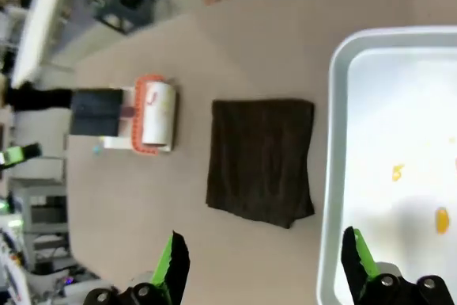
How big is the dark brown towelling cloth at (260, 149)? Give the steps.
True size ~ 16.6 cm
Endpoints: (260, 101), (260, 220)
Apparent size = 220 - 101 = 119 px
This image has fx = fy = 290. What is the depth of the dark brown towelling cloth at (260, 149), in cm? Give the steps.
Distance = focal length * true size / apparent size = 290 * 16.6 / 119 = 40.5 cm
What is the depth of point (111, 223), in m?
0.594
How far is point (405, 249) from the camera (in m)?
0.289
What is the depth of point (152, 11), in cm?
181.5
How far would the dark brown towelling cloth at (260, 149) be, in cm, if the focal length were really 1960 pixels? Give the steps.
Distance = focal length * true size / apparent size = 1960 * 16.6 / 119 = 273.4 cm
